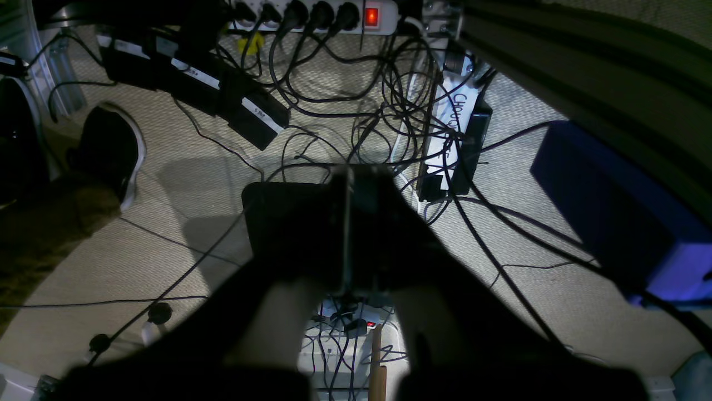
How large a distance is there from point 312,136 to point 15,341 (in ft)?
5.264

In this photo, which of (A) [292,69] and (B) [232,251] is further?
(B) [232,251]

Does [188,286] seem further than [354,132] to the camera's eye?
Yes

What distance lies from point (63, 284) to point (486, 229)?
1456 millimetres

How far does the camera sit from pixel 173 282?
100.6cm

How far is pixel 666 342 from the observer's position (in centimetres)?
122.0

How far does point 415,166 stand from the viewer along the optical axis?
0.707 metres

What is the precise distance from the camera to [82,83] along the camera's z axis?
651mm

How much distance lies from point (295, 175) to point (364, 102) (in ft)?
0.855

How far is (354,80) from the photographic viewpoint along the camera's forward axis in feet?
2.107

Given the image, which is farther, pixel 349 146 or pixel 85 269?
pixel 85 269

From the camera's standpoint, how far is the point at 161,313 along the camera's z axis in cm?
102.2

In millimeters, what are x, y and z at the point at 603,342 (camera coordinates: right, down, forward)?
(995, 572, 1232)

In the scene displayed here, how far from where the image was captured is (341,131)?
70.6cm

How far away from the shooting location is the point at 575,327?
118.6 cm

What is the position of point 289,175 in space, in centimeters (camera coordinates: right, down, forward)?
(-18.7, -7.3, 77.8)

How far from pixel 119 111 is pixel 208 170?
227mm
